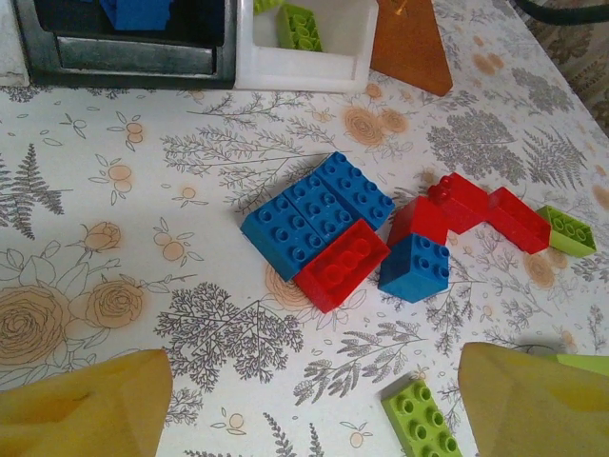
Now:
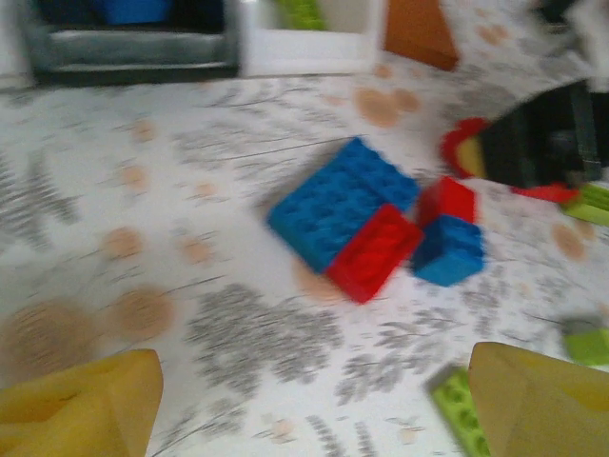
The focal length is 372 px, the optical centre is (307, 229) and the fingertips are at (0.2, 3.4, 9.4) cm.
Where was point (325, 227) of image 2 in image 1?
[299, 236]
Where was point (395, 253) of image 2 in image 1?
[362, 266]
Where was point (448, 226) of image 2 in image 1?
[418, 244]
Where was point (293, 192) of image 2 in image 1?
[272, 201]
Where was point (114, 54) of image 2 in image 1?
[111, 60]
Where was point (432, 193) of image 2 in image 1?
[406, 212]
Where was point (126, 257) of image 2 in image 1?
[105, 250]
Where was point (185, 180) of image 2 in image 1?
[169, 182]
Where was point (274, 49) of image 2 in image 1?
[268, 66]
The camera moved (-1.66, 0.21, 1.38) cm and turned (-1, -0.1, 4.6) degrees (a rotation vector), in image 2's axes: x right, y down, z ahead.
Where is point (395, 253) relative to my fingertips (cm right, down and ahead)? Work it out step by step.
In image 1: (362, 266)
Lens distortion: small
Without the rotation = (362, 266) rotated by (1, 0.1, -4.6) degrees = (365, 255)
Parallax in x = 365 - 395 = -30 px
Pixels from centre = 365 - 307 = 58 px
Depth = (focal length × move right - pixels from centre × move ahead) / parallax = (372 × (-1.66) - 58 × 1.38) / (-30) = (-617.52 - 80.04) / (-30) = -697.56 / (-30) = 23.3 cm
Right of the camera = (x - centre x) × depth / focal length = (395 - 307) × 23.3 / 372 = 5.5 cm
Down from the camera = (y - centre y) × depth / focal length = (253 - 229) × 23.3 / 372 = 1.5 cm
Offset = (right, down, depth) - fingertips = (5.5, 1.5, 23.3) - (0.2, 3.4, 9.4) = (5.3, -1.9, 13.9) cm
Between the fingers? no
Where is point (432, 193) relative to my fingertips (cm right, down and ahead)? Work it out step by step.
In image 1: (406, 212)
Lens distortion: small
Without the rotation = (406, 212) rotated by (1, 0.1, -4.6) degrees = (405, 198)
Parallax in x = 405 - 432 = -27 px
Pixels from centre = 405 - 307 = 98 px
Depth = (focal length × move right - pixels from centre × move ahead) / parallax = (372 × (-1.66) - 98 × 1.38) / (-27) = (-617.52 - 135.24) / (-27) = -752.76 / (-27) = 27.9 cm
Right of the camera = (x - centre x) × depth / focal length = (432 - 307) × 27.9 / 372 = 9.4 cm
Down from the camera = (y - centre y) × depth / focal length = (193 - 229) × 27.9 / 372 = -2.7 cm
Offset = (right, down, depth) - fingertips = (9.4, -2.7, 27.9) - (0.2, 3.4, 9.4) = (9.2, -6.1, 18.5) cm
Between the fingers? no
